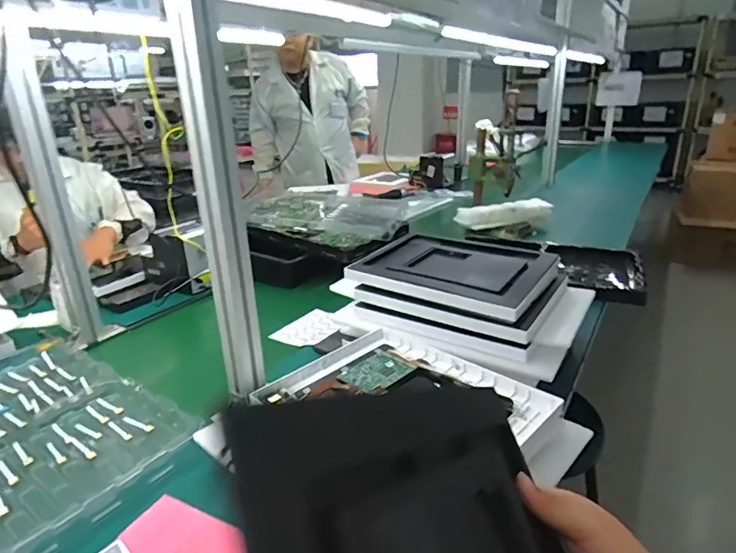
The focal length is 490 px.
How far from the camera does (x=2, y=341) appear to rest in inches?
35.71

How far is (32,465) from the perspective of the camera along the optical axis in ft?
2.07

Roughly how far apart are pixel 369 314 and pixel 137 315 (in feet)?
1.76

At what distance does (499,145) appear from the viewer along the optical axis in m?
1.56

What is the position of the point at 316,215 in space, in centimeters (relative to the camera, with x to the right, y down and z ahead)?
(-15.4, -18.4, 147.0)

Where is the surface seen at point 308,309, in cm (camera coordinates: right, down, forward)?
(-15.4, 8.3, 124.9)

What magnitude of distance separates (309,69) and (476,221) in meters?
1.20

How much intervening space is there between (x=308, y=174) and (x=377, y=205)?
88.2 cm

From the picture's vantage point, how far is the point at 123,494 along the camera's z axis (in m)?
0.57

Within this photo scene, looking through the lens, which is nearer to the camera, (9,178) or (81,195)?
(9,178)

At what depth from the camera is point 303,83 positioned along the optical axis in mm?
2236

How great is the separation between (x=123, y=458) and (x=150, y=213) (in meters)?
1.04

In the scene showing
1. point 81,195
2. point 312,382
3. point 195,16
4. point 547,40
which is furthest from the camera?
point 547,40

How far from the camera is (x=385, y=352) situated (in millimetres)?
732

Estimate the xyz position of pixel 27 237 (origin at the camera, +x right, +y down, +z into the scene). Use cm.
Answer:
(-85.5, -9.7, 121.7)

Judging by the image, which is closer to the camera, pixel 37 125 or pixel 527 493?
pixel 527 493

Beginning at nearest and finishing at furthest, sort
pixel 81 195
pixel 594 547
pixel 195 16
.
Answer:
pixel 594 547 < pixel 195 16 < pixel 81 195

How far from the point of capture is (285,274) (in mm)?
1214

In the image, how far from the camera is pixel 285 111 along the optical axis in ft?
7.51

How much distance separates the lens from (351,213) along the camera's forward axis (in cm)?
146.8

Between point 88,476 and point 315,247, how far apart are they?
0.72 metres

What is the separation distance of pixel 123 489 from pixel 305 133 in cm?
195.6

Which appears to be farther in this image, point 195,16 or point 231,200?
point 231,200
